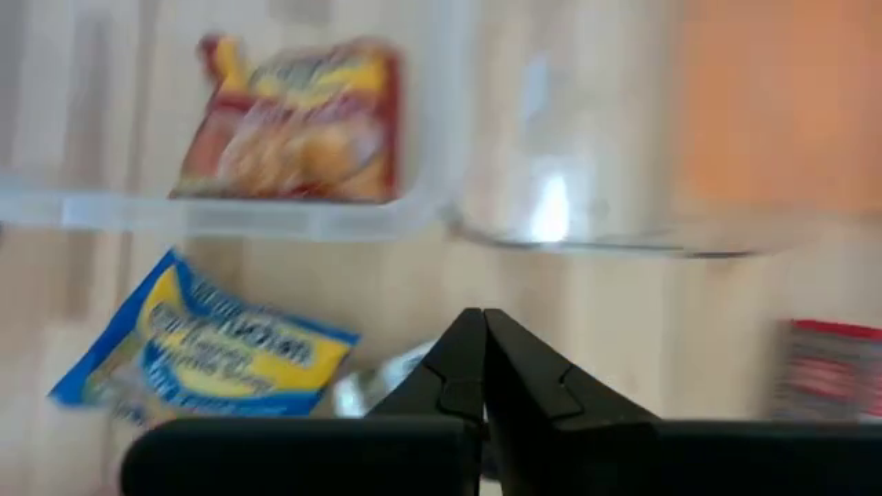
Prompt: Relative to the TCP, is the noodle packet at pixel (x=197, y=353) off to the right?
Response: no

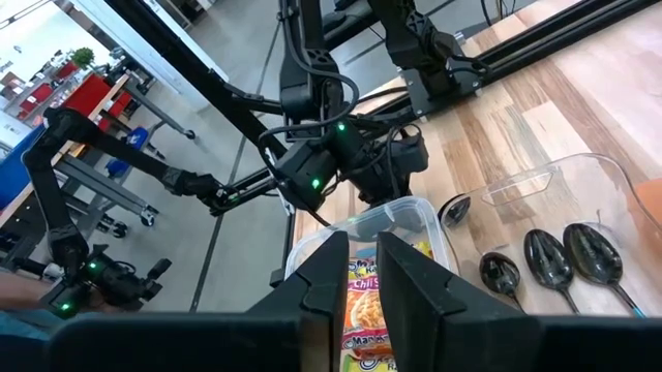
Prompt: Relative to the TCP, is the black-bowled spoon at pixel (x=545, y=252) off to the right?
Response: yes

